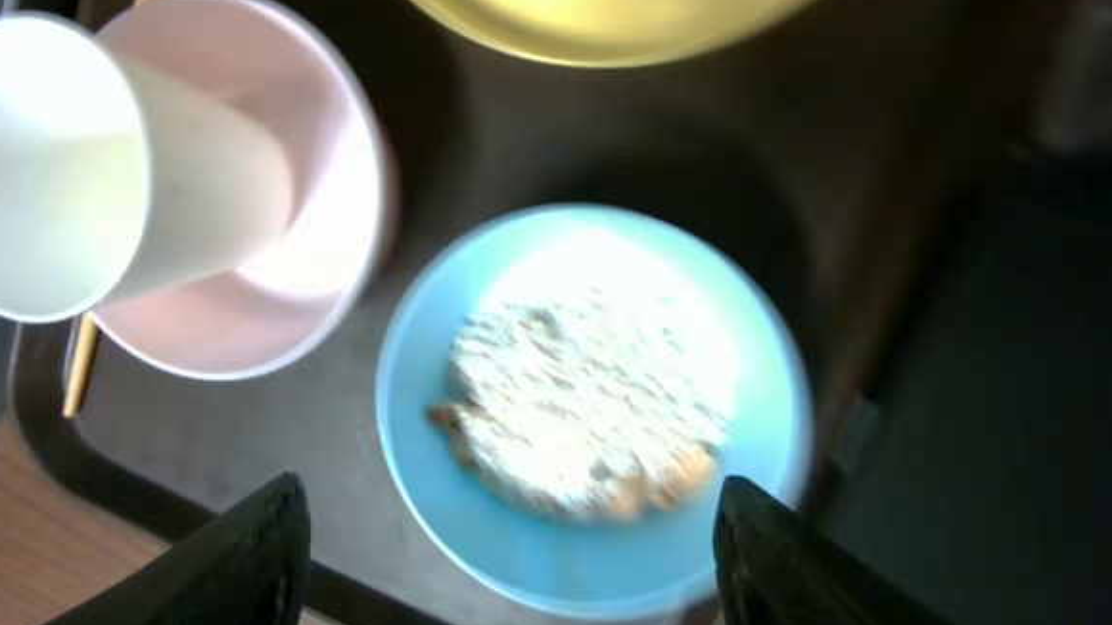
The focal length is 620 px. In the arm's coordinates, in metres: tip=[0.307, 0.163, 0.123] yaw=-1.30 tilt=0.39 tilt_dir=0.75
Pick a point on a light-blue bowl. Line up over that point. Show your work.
Light-blue bowl: pixel (589, 572)
Going straight down, the gripper lands at: (569, 376)
Error right in the image ~ 0.009 m
Error up in the image ~ -0.060 m
Image right, in the arm's axes = (cos(yaw), sin(yaw)) = (cos(-1.30), sin(-1.30)) = (0.267, -0.964)
Image up, in the arm's axes = (-sin(yaw), cos(yaw)) = (0.964, 0.267)
Move = error right * image right + error up * image up = 0.009 * (0.267, -0.964) + (-0.060) * (0.964, 0.267) = (-0.055, -0.025) m
Target = tip + move = (0.307, 0.163) + (-0.055, -0.025) = (0.252, 0.138) m
Distance to move = sqrt((-0.055)**2 + (-0.025)**2) = 0.060 m
Lined up already (within 0.02 m)? 0.060 >= 0.02, so no
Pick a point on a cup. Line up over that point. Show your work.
Cup: pixel (158, 208)
Going straight down, the gripper lands at: (569, 376)
Error right in the image ~ -0.097 m
Error up in the image ~ 0.053 m
Image right, in the arm's axes = (cos(yaw), sin(yaw)) = (cos(-1.30), sin(-1.30)) = (0.267, -0.964)
Image up, in the arm's axes = (-sin(yaw), cos(yaw)) = (0.964, 0.267)
Move = error right * image right + error up * image up = -0.097 * (0.267, -0.964) + 0.053 * (0.964, 0.267) = (0.025, 0.108) m
Target = tip + move = (0.307, 0.163) + (0.025, 0.108) = (0.332, 0.271) m
Distance to move = sqrt(0.025**2 + 0.108**2) = 0.111 m
Lined up already (within 0.02 m)? 0.111 >= 0.02, so no
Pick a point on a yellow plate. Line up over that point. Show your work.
Yellow plate: pixel (597, 14)
Going straight down, the gripper lands at: (569, 376)
Error right in the image ~ 0.007 m
Error up in the image ~ 0.121 m
Image right, in the arm's axes = (cos(yaw), sin(yaw)) = (cos(-1.30), sin(-1.30)) = (0.267, -0.964)
Image up, in the arm's axes = (-sin(yaw), cos(yaw)) = (0.964, 0.267)
Move = error right * image right + error up * image up = 0.007 * (0.267, -0.964) + 0.121 * (0.964, 0.267) = (0.119, 0.026) m
Target = tip + move = (0.307, 0.163) + (0.119, 0.026) = (0.426, 0.189) m
Distance to move = sqrt(0.119**2 + 0.026**2) = 0.122 m
Lined up already (within 0.02 m)? 0.122 >= 0.02, so no
